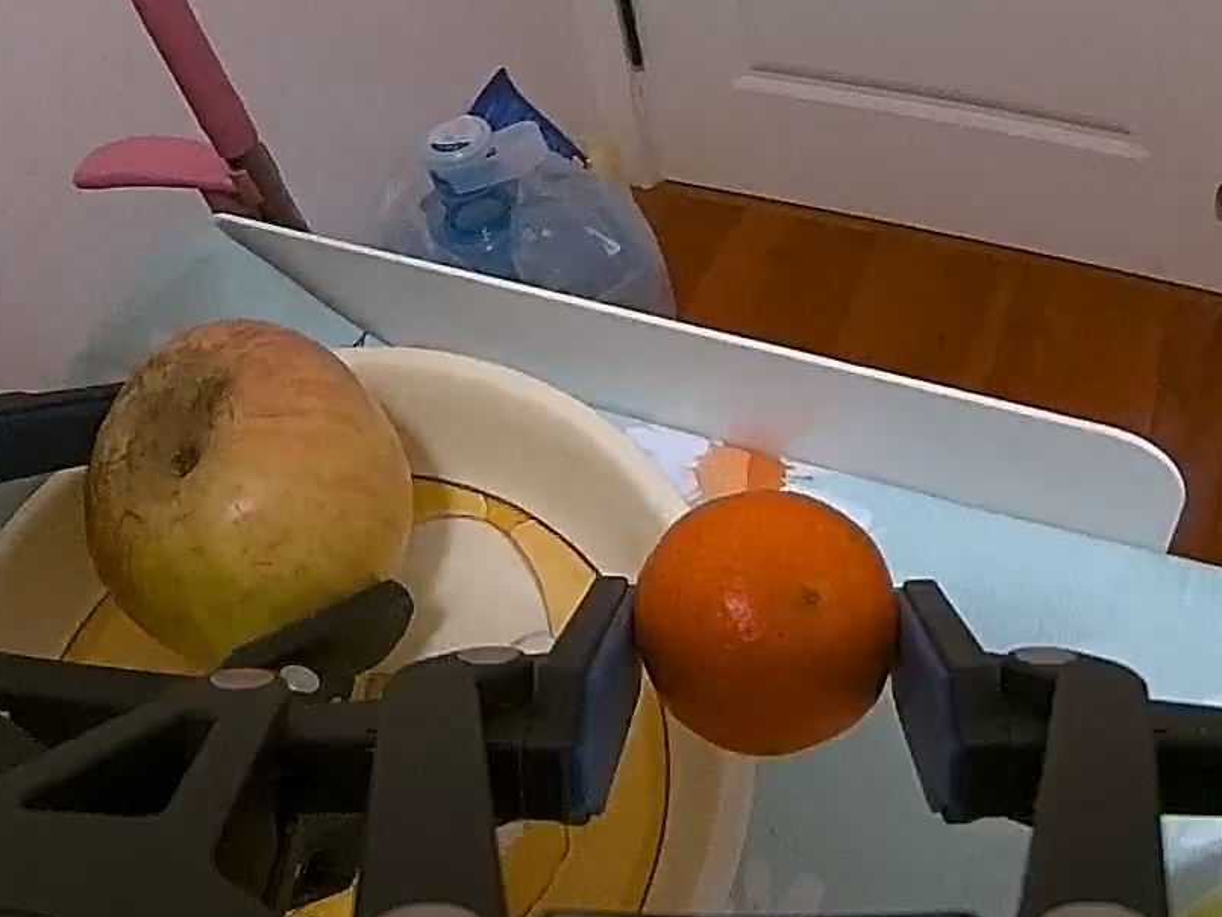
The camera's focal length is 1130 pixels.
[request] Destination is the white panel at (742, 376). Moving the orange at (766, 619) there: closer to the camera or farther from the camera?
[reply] farther
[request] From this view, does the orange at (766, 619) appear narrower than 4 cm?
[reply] yep
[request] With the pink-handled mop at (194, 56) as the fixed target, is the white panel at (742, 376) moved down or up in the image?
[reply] up
